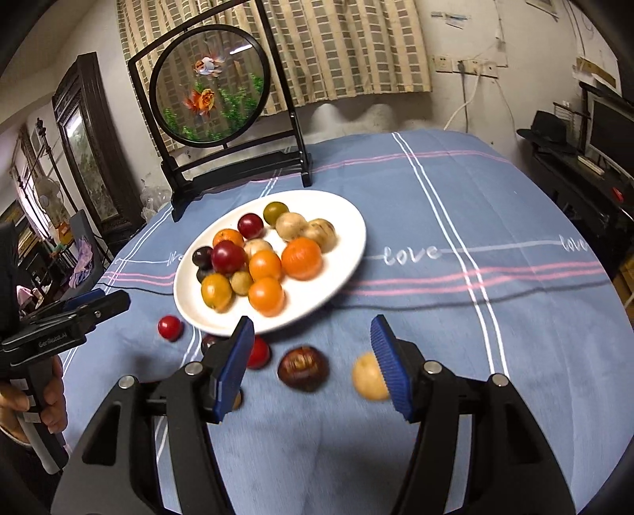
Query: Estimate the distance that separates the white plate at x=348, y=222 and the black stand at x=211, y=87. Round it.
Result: 43 centimeters
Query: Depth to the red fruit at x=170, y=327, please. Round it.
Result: 25 centimeters
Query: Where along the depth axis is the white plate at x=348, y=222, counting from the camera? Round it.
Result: 30 centimeters
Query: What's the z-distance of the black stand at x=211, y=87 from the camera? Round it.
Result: 40 centimeters
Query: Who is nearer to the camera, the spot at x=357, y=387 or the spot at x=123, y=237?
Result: The spot at x=357, y=387
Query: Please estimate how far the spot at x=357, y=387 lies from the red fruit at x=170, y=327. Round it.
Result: 22 centimeters
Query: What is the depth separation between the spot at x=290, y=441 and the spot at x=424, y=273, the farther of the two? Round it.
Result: 8 centimeters
